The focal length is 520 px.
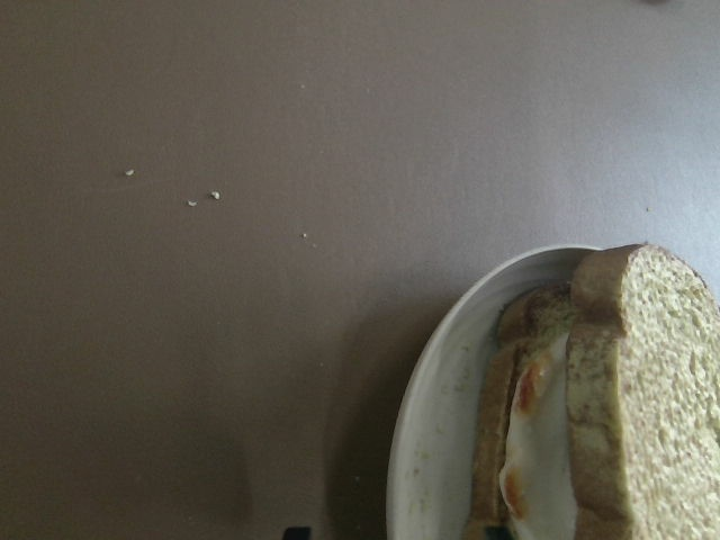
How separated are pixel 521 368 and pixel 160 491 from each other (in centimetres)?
13.3

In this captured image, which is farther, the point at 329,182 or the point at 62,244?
the point at 329,182

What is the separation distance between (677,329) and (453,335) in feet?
0.274

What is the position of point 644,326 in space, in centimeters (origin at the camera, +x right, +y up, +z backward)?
(9.8, -1.9, -18.1)

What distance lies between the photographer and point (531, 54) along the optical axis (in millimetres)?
277

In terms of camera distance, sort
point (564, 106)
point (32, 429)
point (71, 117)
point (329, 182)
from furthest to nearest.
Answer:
point (564, 106)
point (329, 182)
point (71, 117)
point (32, 429)

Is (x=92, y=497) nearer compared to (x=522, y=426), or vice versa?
(x=92, y=497)

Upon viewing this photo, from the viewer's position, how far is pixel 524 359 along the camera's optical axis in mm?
202

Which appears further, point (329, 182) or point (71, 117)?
point (329, 182)

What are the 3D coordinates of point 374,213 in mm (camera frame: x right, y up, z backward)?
(6, 25, -214)

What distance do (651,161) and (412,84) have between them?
0.533 ft

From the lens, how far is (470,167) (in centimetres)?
24.2

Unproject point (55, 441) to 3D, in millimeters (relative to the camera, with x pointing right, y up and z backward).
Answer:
(-89, -49, -152)

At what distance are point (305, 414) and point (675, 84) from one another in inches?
12.41

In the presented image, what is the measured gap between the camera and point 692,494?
0.173m

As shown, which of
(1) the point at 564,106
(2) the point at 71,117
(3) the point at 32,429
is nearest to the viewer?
(3) the point at 32,429

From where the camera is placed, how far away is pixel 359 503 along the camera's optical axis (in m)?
0.186

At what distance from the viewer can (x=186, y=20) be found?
19.5 cm

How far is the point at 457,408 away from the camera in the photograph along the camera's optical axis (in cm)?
20.5

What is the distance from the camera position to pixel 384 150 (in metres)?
0.223

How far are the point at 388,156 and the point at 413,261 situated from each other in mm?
46

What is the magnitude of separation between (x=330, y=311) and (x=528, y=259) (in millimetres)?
84

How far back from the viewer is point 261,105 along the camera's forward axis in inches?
7.94
